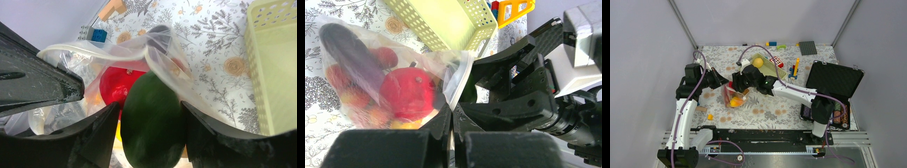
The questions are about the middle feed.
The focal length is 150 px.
- extra camera distance point x=366, y=8 compared to the zipper strip at x=459, y=84: 17.6cm
- point x=467, y=137 distance from lens: 3.5cm
- depth separation the red fruit at x=406, y=93 to the bag at x=357, y=70: 2.7cm
- additional distance point x=530, y=20 beyond the purple aubergine at x=350, y=56: 61.9cm
